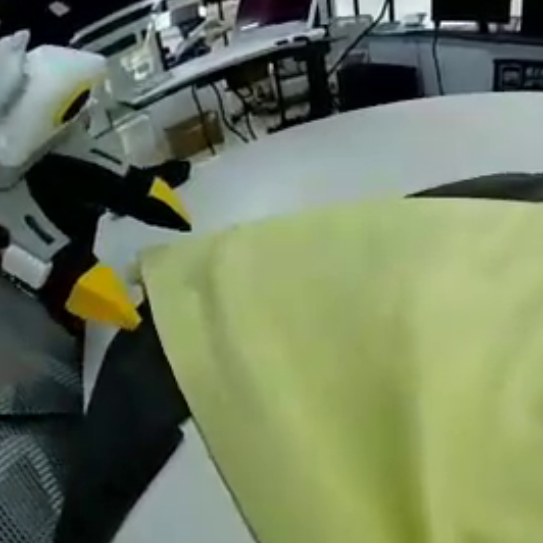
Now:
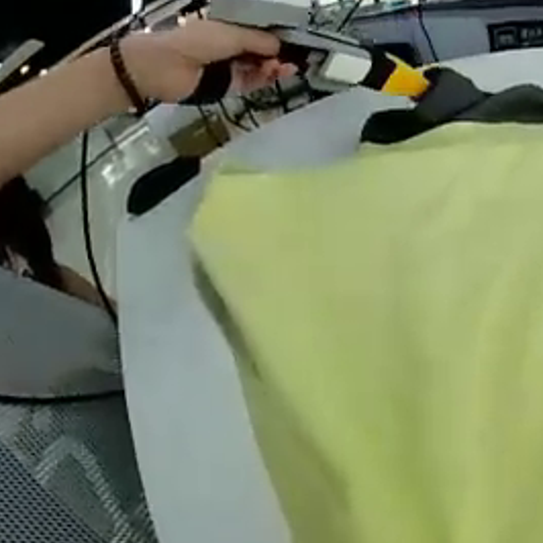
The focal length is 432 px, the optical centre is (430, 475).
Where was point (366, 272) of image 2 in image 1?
[346, 330]
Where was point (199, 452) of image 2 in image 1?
[157, 506]
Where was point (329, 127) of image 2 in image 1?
[325, 152]
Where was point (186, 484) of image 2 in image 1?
[143, 540]
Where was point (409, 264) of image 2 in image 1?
[391, 327]
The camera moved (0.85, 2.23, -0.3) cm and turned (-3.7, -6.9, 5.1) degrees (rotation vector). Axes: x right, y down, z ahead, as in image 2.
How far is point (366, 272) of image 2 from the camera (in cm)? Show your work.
Same point in image 1: (346, 330)
Lens distortion: too large to triangulate
Depth ≈ 19.4 cm
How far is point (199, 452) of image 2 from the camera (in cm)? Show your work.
Same point in image 1: (157, 506)
Lens distortion: too large to triangulate
Depth ≈ 17.0 cm
